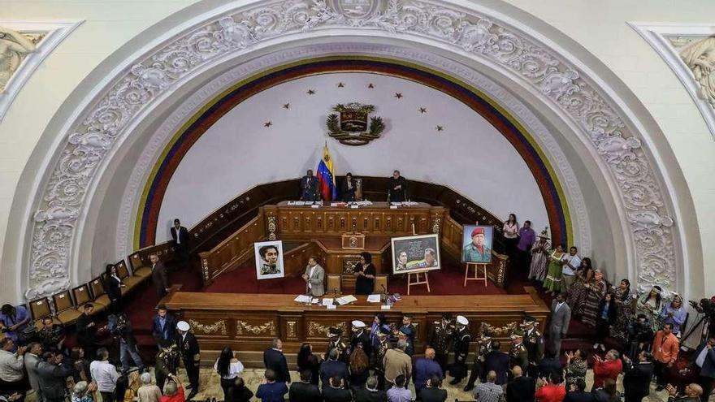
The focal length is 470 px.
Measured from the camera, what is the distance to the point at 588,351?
8.47m

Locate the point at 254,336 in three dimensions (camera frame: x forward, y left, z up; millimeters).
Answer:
(7992, 1756, -2318)

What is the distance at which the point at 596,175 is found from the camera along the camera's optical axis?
8484 millimetres

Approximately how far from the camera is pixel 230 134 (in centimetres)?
1219

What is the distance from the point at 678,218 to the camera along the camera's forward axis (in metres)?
7.75

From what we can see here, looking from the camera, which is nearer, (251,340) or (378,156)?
(251,340)

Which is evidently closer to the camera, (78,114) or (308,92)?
(78,114)

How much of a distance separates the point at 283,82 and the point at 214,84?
1.99 m

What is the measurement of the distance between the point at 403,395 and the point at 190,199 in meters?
8.78

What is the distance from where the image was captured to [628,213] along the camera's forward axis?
8.27m

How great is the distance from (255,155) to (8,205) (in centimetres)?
603

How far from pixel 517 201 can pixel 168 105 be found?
854 cm

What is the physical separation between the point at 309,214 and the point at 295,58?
3873 mm

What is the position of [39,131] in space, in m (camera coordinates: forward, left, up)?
(7.40, 5.03, 1.11)

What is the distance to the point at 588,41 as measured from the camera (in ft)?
23.5

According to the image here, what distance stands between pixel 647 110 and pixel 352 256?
248 inches

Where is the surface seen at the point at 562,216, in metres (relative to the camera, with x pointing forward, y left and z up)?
(11.09, -4.87, -0.37)

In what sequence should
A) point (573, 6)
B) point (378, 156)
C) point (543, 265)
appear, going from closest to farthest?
point (573, 6) → point (543, 265) → point (378, 156)

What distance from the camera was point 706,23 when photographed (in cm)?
714

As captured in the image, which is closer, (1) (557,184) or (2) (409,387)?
(2) (409,387)

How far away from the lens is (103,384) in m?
6.10

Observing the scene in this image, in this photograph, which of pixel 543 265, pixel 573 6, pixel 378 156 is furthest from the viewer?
pixel 378 156

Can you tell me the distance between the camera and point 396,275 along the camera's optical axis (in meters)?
10.8
